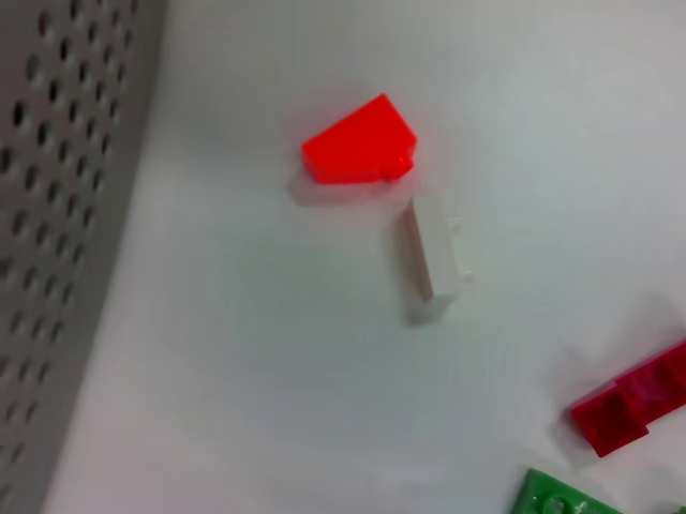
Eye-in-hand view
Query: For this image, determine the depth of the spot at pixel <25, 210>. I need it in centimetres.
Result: 14.0 centimetres.
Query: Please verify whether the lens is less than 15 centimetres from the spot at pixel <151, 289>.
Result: No.
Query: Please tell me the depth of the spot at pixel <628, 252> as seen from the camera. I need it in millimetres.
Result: 208 millimetres.
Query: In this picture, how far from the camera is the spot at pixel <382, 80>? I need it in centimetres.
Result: 22.0 centimetres.
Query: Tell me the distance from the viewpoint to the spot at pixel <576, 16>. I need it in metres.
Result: 0.223 metres.
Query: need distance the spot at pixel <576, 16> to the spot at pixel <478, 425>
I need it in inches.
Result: 5.5 inches.
